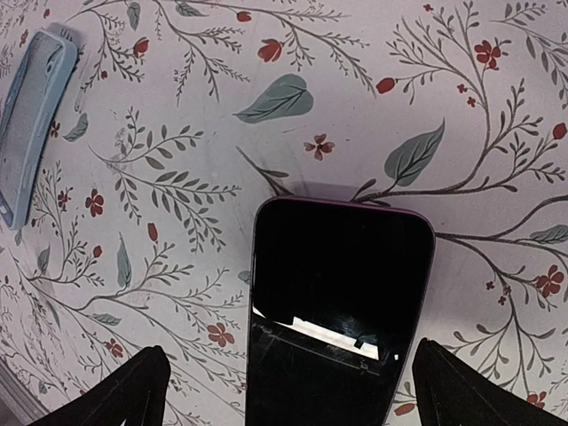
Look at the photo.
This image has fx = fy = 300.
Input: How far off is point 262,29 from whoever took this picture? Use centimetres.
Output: 12.0 centimeters
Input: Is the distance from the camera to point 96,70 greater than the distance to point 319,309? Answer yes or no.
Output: yes
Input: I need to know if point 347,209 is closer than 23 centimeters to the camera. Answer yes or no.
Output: yes
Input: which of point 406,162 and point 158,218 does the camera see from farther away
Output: point 158,218
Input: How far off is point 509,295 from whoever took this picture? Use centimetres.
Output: 10.5 centimeters
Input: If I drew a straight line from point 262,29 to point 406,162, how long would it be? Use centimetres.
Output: 8.6 centimeters
